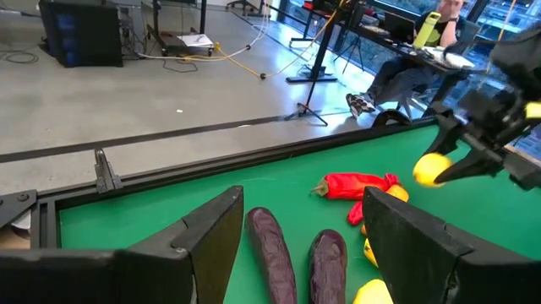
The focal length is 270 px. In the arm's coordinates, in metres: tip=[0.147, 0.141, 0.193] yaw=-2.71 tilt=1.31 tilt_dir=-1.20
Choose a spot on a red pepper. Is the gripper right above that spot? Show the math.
Red pepper: pixel (341, 186)
Where the gripper would land: below the image
Offset right in the image: about 0.128 m
Offset up in the image: about 0.220 m
Image right, in the arm's axes = (cos(yaw), sin(yaw)) = (cos(-2.71), sin(-2.71)) = (-0.908, -0.418)
Image up, in the arm's axes = (-sin(yaw), cos(yaw)) = (0.418, -0.908)
Move = offset right * image right + offset up * image up = 0.128 * (-0.908, -0.418) + 0.220 * (0.418, -0.908) = (-0.024, -0.253) m
Target = tip + move = (0.147, 0.141) + (-0.024, -0.253) = (0.123, -0.112) m
Distance to move = sqrt((-0.024)^2 + (-0.253)^2) = 0.254 m
Lined up (within 0.02 m)? 0.254 >= 0.02, so no
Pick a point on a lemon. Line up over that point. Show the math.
Lemon: pixel (433, 164)
Where the gripper would land: below the image
Offset right in the image: about 0.252 m
Offset up in the image: about 0.237 m
Image right, in the arm's axes = (cos(yaw), sin(yaw)) = (cos(-2.71), sin(-2.71)) = (-0.908, -0.418)
Image up, in the arm's axes = (-sin(yaw), cos(yaw)) = (0.418, -0.908)
Move = offset right * image right + offset up * image up = 0.252 * (-0.908, -0.418) + 0.237 * (0.418, -0.908) = (-0.130, -0.321) m
Target = tip + move = (0.147, 0.141) + (-0.130, -0.321) = (0.017, -0.180) m
Distance to move = sqrt((-0.130)^2 + (-0.321)^2) = 0.346 m
Lined up already (within 0.02 m)? 0.346 >= 0.02, so no
